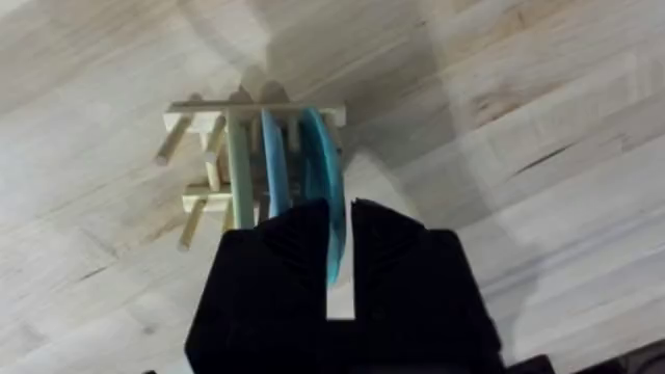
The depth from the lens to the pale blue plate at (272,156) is 21.5 centimeters.
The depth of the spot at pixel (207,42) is 25.3 centimeters.
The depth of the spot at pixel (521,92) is 29.4 centimeters.
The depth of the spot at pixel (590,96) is 30.1 centimeters.
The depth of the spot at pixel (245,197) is 21.9 centimeters.
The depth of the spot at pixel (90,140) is 27.8 centimeters.
